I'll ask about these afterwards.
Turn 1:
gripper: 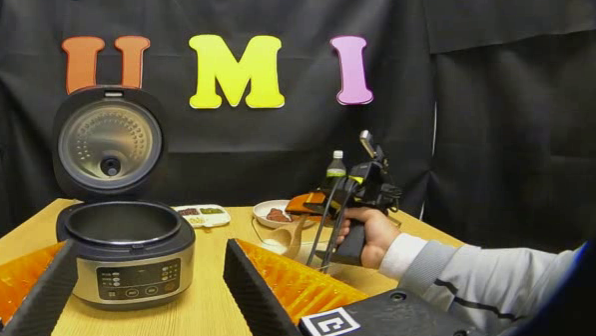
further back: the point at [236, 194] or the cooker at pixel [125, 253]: The point at [236, 194].
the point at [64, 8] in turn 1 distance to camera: 74.2 centimeters.
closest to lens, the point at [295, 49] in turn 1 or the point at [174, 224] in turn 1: The point at [174, 224] in turn 1.
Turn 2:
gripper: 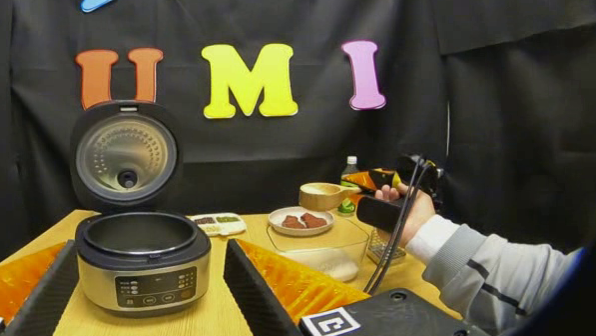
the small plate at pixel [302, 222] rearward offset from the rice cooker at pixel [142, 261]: 54.9 centimeters.
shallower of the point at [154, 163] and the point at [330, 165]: The point at [154, 163].
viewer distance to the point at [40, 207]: 88.0 centimeters.
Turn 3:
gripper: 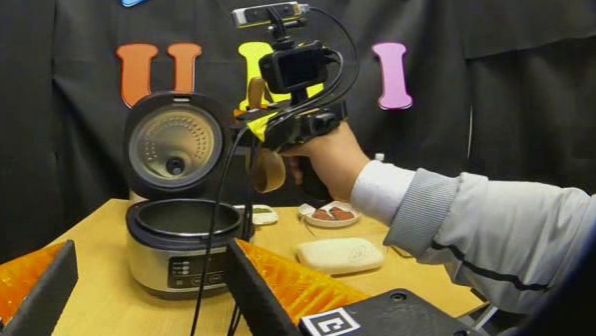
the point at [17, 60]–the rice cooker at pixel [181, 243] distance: 89.5 centimeters.
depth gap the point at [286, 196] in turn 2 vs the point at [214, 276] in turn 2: 57.9 centimeters.
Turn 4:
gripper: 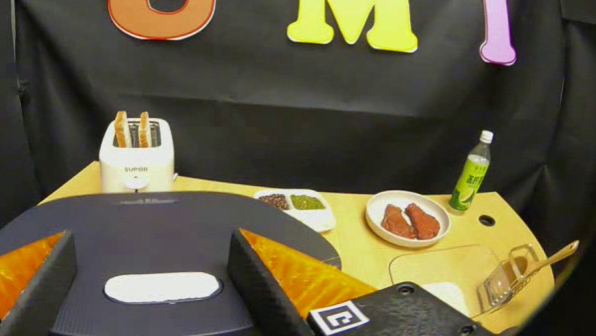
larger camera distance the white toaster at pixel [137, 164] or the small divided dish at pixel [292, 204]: The small divided dish.
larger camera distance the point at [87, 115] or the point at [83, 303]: The point at [87, 115].
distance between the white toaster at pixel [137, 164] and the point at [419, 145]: 72.3 centimeters.
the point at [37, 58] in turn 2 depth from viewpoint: 75.5 centimeters.
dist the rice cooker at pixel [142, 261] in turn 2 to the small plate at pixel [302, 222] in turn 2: 59.3 centimeters.
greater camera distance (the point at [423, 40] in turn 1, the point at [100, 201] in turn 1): The point at [423, 40] in turn 1.
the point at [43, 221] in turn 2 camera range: 89.4 centimeters.
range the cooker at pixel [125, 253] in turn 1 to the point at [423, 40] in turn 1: 142.9 centimeters.
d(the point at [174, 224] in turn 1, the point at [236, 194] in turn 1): 62.9 centimeters.
